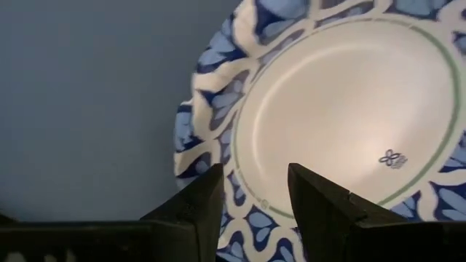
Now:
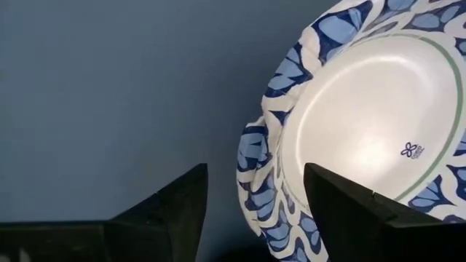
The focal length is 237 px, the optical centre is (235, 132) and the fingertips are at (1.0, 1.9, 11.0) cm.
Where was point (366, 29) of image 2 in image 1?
[326, 5]
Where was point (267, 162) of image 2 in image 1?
[194, 145]
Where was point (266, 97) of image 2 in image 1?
[195, 73]
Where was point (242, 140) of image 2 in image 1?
[177, 119]
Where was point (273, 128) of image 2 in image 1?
[200, 108]
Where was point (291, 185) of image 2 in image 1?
[247, 176]
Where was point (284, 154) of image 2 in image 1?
[238, 145]
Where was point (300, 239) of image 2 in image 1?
[241, 233]
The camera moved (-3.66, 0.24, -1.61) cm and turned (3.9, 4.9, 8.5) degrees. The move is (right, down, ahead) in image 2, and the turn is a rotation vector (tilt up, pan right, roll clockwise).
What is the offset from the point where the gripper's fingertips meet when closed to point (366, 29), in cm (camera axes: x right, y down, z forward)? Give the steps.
In image 1: (326, 5)
Lens distortion: small
Without the rotation = (326, 5) rotated by (-3.9, -4.9, -8.5) degrees = (284, 18)
Parallax in x = 284 - 366 = -82 px
Pixels from centre = 284 - 235 = 49 px
Depth = (focal length * move right - pixels from centre * move ahead) / parallax = (237 * (-3.66) - 49 * (-1.61)) / (-82) = (-867.42 - (-78.89)) / (-82) = -788.53 / (-82) = 9.6 cm
Right of the camera = (x - centre x) * depth / focal length = (366 - 235) * 9.6 / 237 = 5.3 cm
Down from the camera = (y - centre y) * depth / focal length = (29 - 132) * 9.6 / 237 = -4.2 cm
Offset = (right, down, depth) - fingertips = (5.3, -4.2, 9.6) - (1.0, 1.9, 11.0) = (4.3, -6.1, -1.4) cm
Would the fingertips close on that exact spot? no
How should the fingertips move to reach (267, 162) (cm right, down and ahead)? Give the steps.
In image 1: (194, 145)
Lens distortion: small
Without the rotation = (194, 145) rotated by (-3.9, -4.9, -8.5) degrees = (176, 169)
Parallax in x = 176 - 267 = -91 px
Pixels from centre = 176 - 235 = -59 px
Depth = (focal length * move right - pixels from centre * move ahead) / parallax = (237 * (-3.66) - (-59) * (-1.61)) / (-91) = (-867.42 - 94.99) / (-91) = -962.41 / (-91) = 10.6 cm
Right of the camera = (x - centre x) * depth / focal length = (267 - 235) * 10.6 / 237 = 1.4 cm
Down from the camera = (y - centre y) * depth / focal length = (162 - 132) * 10.6 / 237 = 1.3 cm
Offset = (right, down, depth) - fingertips = (1.4, 1.3, 10.6) - (1.0, 1.9, 11.0) = (0.4, -0.6, -0.4) cm
Would the fingertips close on that exact spot? yes
